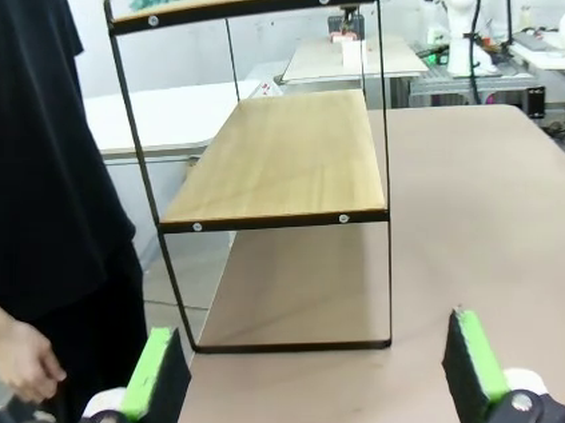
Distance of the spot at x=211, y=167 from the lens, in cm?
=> 51.4 centimeters.
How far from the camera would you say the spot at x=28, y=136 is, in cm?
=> About 55.3 centimeters.
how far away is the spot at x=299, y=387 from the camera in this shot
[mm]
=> Close to 433 millimeters.
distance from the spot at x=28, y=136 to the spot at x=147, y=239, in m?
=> Looks like 1.825 meters.
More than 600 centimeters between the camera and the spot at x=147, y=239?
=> No.
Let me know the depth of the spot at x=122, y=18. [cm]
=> It's about 33.9 centimeters away.
